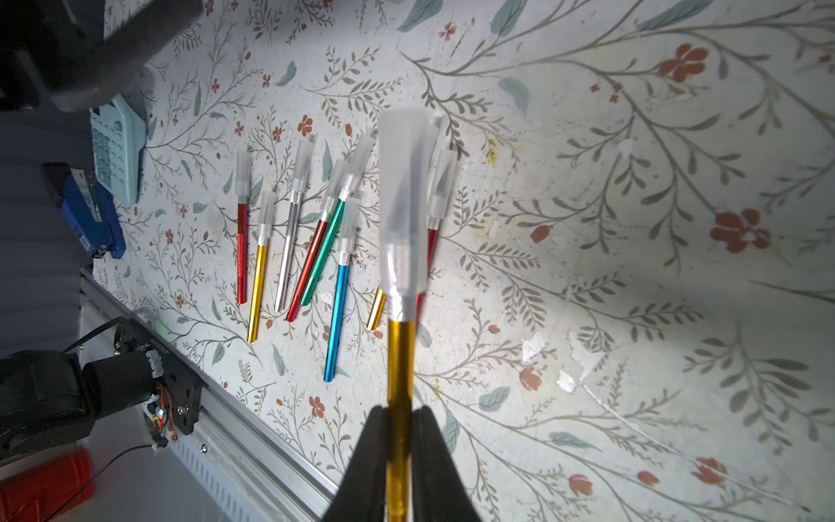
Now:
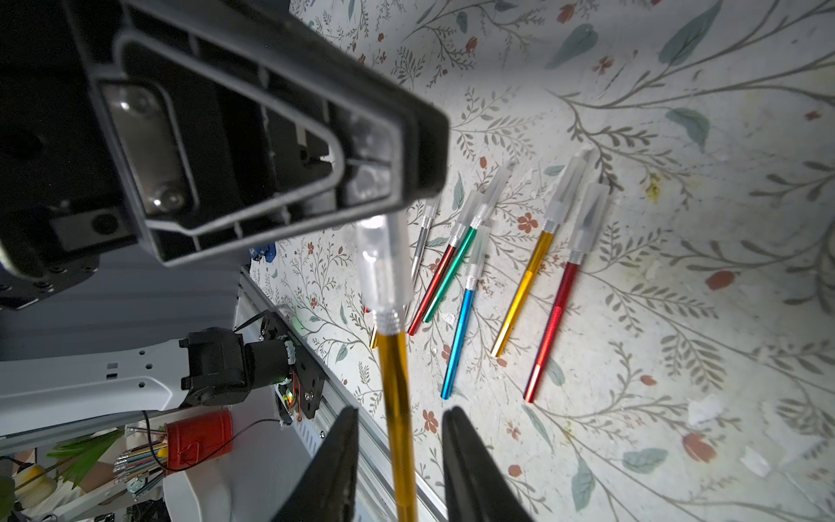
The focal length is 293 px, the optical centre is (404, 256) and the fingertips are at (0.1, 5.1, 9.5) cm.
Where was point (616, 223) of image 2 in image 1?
[464, 188]
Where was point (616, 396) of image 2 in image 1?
[471, 347]
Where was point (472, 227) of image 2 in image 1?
[341, 199]
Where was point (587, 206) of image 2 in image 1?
[440, 172]
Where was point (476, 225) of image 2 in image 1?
[345, 196]
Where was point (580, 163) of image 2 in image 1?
[432, 130]
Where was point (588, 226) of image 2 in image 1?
[441, 192]
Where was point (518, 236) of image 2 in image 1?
[385, 206]
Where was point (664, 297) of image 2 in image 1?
[502, 253]
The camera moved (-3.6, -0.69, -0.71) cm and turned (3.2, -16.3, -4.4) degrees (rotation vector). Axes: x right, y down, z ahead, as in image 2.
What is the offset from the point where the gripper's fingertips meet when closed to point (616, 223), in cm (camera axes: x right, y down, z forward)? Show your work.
Same point in image 1: (464, 188)
Lens distortion: small
Without the rotation = (464, 188) rotated by (-3.2, 16.3, 4.4) degrees = (563, 207)
Parallax in x = 563 − 616 = -53 px
Pixels from centre = 563 − 404 = 159 px
Depth = (focal length × move right − pixels from centre × move ahead) ÷ parallax = (293 × (-3.6) − 159 × (-0.71)) ÷ (-53) = (-1054.8 − (-112.89)) ÷ (-53) = -941.91 ÷ (-53) = 17.8 cm
Right of the camera ≈ 12.9 cm
Down from the camera ≈ -1.8 cm
Offset = (right, down, depth) − fingertips = (12.9, -1.8, 17.8) − (0.1, 5.1, 9.5) = (12.8, -6.9, 8.3) cm
Between the fingers? no
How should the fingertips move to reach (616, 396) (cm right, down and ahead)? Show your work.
Same point in image 1: (471, 347)
Lens distortion: small
Without the rotation = (471, 347) rotated by (-3.2, 16.3, 4.4) degrees = (561, 386)
Parallax in x = 561 − 616 = -55 px
Pixels from centre = 561 − 404 = 157 px
Depth = (focal length × move right − pixels from centre × move ahead) ÷ parallax = (293 × (-3.6) − 157 × (-0.71)) ÷ (-55) = (-1054.8 − (-111.47)) ÷ (-55) = -943.33 ÷ (-55) = 17.2 cm
Right of the camera ≈ 12.5 cm
Down from the camera ≈ 7.6 cm
Offset = (right, down, depth) − fingertips = (12.5, 7.6, 17.2) − (0.1, 5.1, 9.5) = (12.4, 2.5, 7.7) cm
Between the fingers? no
